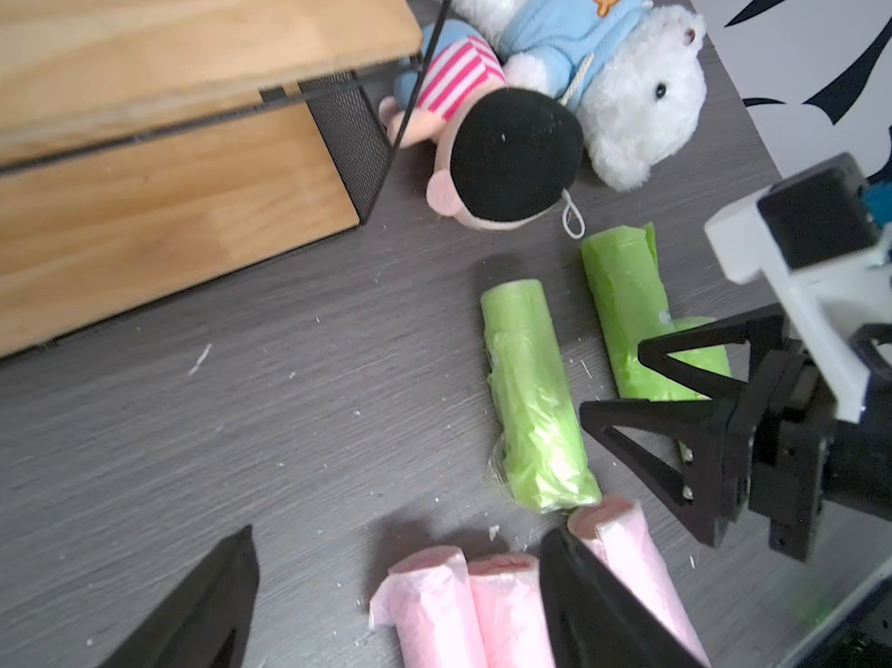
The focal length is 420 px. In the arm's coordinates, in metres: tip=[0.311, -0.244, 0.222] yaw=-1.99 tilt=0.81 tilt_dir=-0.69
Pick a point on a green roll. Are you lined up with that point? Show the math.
Green roll: at (551, 482)
Spot straight below the gripper: (310, 498)
Gap right in the image ≈ 0.157 m
Gap up in the image ≈ 0.009 m
Image right, in the arm's axes = (cos(yaw), sin(yaw)) = (cos(-1.99), sin(-1.99)) = (-0.407, -0.913)
Image up, in the arm's axes = (-sin(yaw), cos(yaw)) = (0.913, -0.407)
Move = gap right * image right + gap up * image up = 0.157 * (-0.407, -0.913) + 0.009 * (0.913, -0.407) = (-0.056, -0.147) m
New position = tip + move = (0.311, -0.244) + (-0.056, -0.147) = (0.255, -0.391) m
Length of the move = sqrt((-0.056)^2 + (-0.147)^2) = 0.157 m
Lined up (within 0.02 m)? 0.157 >= 0.02, so no
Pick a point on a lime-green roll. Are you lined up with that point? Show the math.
Lime-green roll: at (622, 249)
Spot straight below the gripper: (310, 498)
Gap right in the image ≈ 0.242 m
Gap up in the image ≈ 0.180 m
Image right, in the arm's axes = (cos(yaw), sin(yaw)) = (cos(-1.99), sin(-1.99)) = (-0.407, -0.913)
Image up, in the arm's axes = (-sin(yaw), cos(yaw)) = (0.913, -0.407)
Move = gap right * image right + gap up * image up = 0.242 * (-0.407, -0.913) + 0.180 * (0.913, -0.407) = (0.066, -0.294) m
New position = tip + move = (0.311, -0.244) + (0.066, -0.294) = (0.377, -0.538) m
Length of the move = sqrt(0.066^2 + (-0.294)^2) = 0.301 m
Lined up (within 0.02 m)? 0.301 >= 0.02, so no
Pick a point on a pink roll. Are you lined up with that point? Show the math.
Pink roll: at (423, 601)
Spot straight below the gripper: (310, 498)
Gap right in the image ≈ 0.064 m
Gap up in the image ≈ -0.051 m
Image right, in the arm's axes = (cos(yaw), sin(yaw)) = (cos(-1.99), sin(-1.99)) = (-0.407, -0.913)
Image up, in the arm's axes = (-sin(yaw), cos(yaw)) = (0.913, -0.407)
Move = gap right * image right + gap up * image up = 0.064 * (-0.407, -0.913) + (-0.051) * (0.913, -0.407) = (-0.073, -0.038) m
New position = tip + move = (0.311, -0.244) + (-0.073, -0.038) = (0.238, -0.282) m
Length of the move = sqrt((-0.073)^2 + (-0.038)^2) = 0.082 m
Lined up (within 0.02 m)? 0.082 >= 0.02, so no
